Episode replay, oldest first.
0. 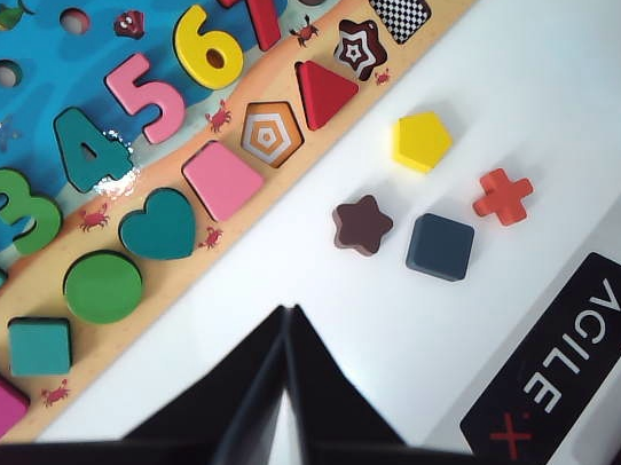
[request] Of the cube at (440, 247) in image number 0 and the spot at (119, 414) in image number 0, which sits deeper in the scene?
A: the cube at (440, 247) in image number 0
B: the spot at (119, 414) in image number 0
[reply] A
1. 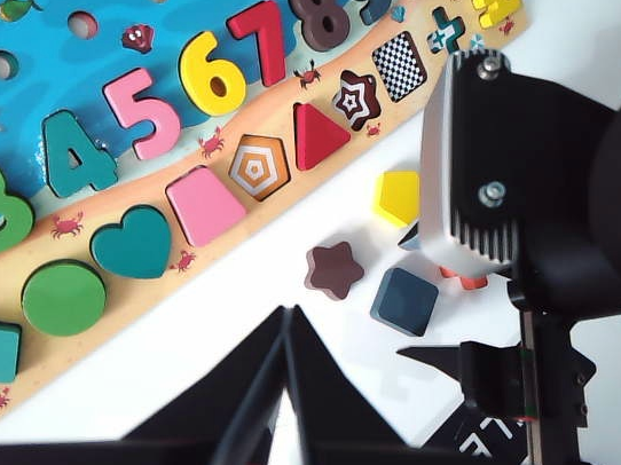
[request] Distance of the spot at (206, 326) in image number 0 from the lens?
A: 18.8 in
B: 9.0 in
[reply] B
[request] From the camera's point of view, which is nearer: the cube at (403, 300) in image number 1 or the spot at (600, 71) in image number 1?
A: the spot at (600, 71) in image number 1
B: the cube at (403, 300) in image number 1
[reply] B
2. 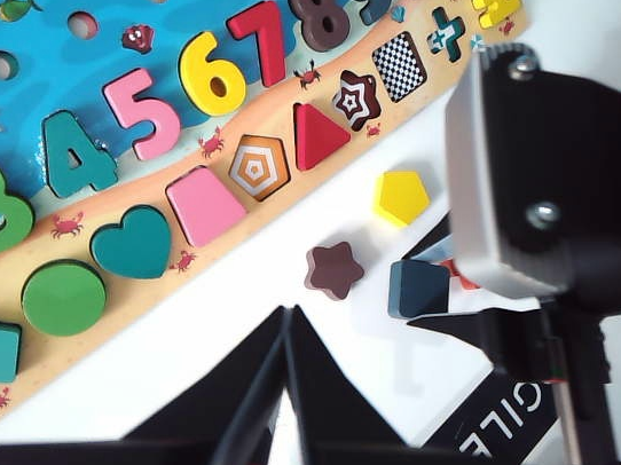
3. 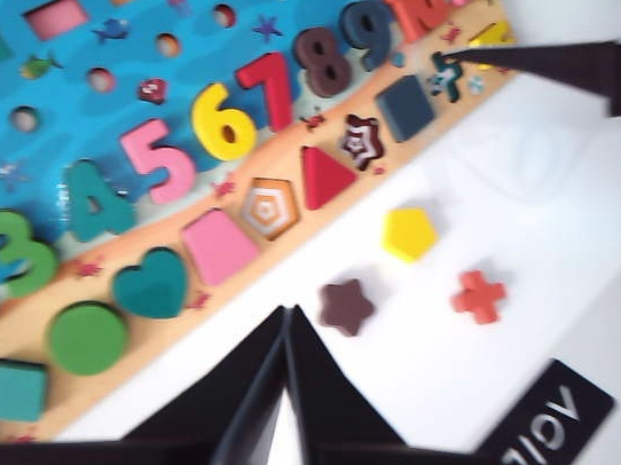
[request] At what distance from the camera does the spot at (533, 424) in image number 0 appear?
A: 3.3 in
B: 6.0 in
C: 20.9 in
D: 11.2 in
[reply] D
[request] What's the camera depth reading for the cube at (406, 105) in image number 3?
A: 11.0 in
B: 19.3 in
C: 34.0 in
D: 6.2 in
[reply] A
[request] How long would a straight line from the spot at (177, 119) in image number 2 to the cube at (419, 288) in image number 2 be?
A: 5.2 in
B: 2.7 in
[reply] A
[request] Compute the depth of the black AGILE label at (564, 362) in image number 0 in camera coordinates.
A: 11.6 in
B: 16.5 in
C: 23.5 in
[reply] A
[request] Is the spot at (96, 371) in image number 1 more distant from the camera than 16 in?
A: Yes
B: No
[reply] B
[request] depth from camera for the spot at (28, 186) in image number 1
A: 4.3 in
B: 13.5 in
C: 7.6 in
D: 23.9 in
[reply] C
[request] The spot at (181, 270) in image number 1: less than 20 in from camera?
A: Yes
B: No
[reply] A
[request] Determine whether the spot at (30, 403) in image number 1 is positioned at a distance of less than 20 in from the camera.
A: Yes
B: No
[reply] A
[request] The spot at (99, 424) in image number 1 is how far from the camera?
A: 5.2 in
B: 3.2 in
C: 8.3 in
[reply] C
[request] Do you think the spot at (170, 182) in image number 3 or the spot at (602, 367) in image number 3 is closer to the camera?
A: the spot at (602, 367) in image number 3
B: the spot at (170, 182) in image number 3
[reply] B
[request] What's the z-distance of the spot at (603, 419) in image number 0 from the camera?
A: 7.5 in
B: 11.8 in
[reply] B
